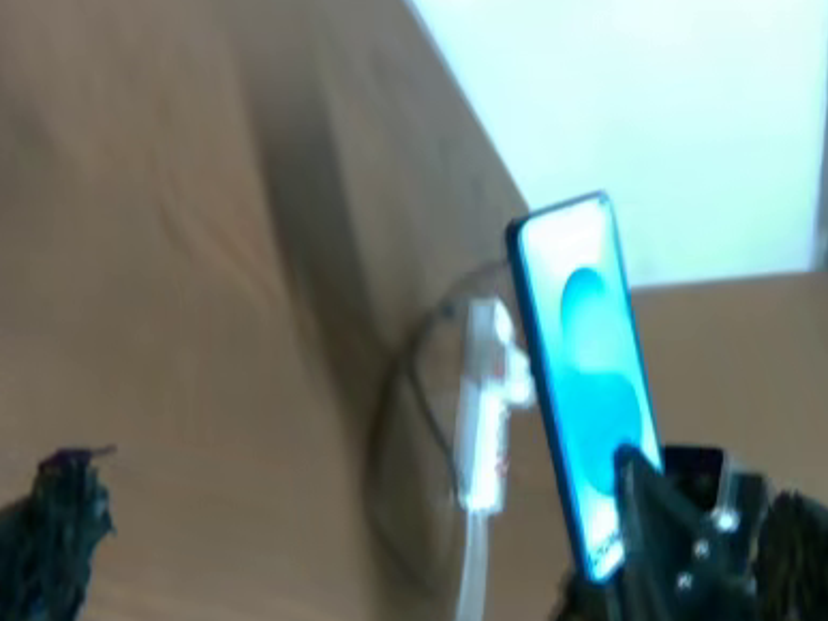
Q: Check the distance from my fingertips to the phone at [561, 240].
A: 20.6 cm.
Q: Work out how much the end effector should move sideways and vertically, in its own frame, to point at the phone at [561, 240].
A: Right by 5.4 cm, down by 3.9 cm.
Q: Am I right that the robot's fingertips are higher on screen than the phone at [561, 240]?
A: No.
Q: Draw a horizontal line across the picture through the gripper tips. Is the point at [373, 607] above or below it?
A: Below.
